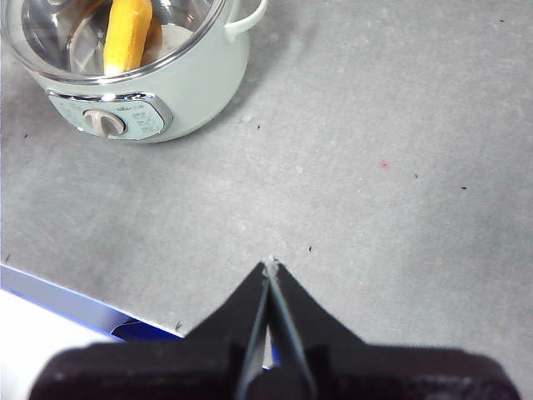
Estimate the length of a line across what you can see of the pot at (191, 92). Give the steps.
Physical size ≈ 22.1 cm
Opposite edges: (27, 71), (245, 71)
Size in the image = 245 − 27 = 218 px
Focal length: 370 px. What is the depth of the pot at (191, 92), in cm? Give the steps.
Depth = focal length × physical size ÷ size in the image = 370 × 22.1 ÷ 218 = 37.5 cm
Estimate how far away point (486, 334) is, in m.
0.376
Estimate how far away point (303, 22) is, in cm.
51.5
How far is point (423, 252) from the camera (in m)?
0.406
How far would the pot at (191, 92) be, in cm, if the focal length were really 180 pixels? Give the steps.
Depth = focal length × physical size ÷ size in the image = 180 × 22.1 ÷ 218 = 18.2 cm
